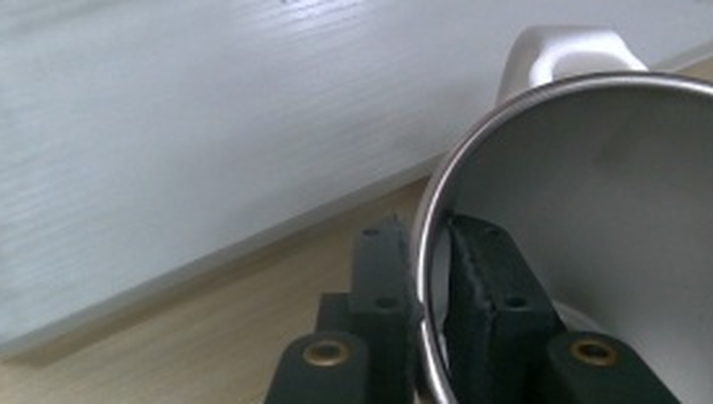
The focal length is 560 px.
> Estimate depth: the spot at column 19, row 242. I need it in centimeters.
17.6 centimeters.
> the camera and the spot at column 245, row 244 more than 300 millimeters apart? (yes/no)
No.
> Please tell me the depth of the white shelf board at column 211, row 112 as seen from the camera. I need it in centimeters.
20.4 centimeters.
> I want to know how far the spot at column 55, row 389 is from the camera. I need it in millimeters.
168 millimeters.
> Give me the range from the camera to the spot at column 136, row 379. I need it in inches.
6.7 inches.
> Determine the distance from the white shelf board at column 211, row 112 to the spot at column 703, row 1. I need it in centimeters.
21.5 centimeters.
